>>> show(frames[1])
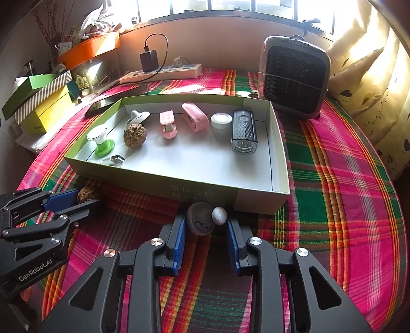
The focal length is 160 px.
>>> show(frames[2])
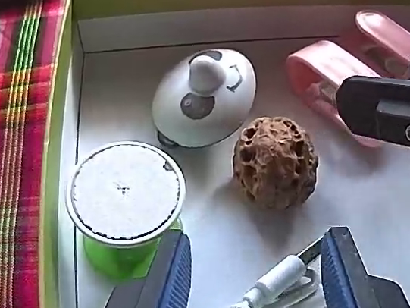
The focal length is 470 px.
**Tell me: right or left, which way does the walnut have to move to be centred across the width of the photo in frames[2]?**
Left

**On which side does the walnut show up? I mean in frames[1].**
Left

